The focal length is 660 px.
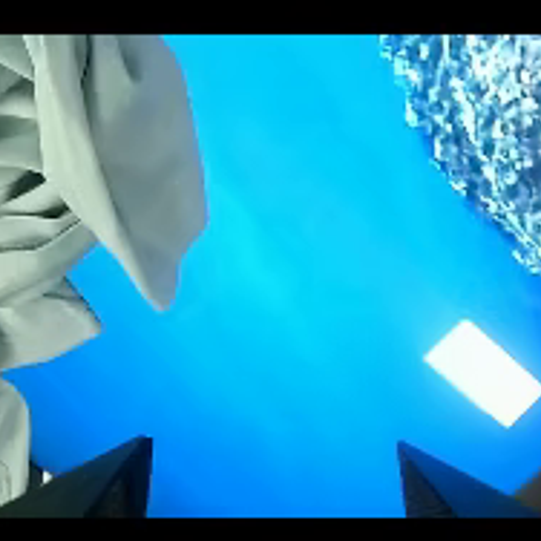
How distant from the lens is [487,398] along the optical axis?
0.377m

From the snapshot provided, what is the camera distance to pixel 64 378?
37.4 centimetres

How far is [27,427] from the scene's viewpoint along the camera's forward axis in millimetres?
362

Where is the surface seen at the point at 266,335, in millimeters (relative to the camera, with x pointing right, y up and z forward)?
(-2, -36, 366)

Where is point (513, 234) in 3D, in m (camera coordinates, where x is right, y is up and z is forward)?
(0.124, 0.018, 0.350)

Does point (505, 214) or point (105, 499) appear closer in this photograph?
point (105, 499)

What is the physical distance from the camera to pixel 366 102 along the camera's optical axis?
1.080 ft

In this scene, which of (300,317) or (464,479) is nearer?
(464,479)

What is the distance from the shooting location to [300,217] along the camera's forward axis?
0.346m

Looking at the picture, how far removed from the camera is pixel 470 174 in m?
0.340

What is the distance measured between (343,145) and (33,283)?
166 millimetres

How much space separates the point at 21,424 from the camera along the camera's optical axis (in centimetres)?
35.8

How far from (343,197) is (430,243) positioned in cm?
5.2

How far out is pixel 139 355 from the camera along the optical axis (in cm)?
37.0

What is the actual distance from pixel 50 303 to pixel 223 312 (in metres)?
0.093

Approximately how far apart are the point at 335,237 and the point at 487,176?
0.080m

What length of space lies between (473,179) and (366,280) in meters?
0.072

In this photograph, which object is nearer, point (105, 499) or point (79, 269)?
point (105, 499)

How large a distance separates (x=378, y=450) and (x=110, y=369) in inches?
6.45

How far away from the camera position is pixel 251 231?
0.348m

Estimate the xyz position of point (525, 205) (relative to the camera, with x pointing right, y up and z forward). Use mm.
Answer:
(128, 32, 346)
